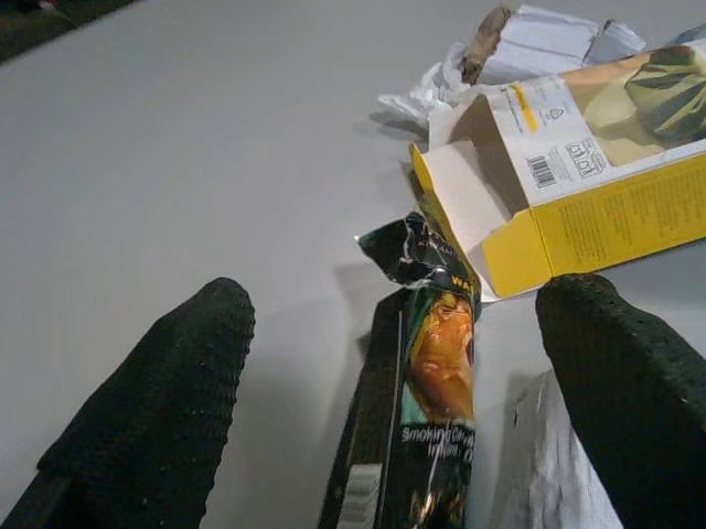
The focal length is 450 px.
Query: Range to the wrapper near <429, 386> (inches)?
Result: Around 4.5 inches.
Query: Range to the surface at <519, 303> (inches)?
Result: Around 7.0 inches.
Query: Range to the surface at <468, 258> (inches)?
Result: Around 7.0 inches.
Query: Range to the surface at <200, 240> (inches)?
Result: Around 8.5 inches.
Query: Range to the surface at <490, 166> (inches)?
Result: Around 8.2 inches.
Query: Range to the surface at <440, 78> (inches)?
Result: Around 10.7 inches.
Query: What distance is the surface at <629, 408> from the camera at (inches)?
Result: Around 2.7 inches.
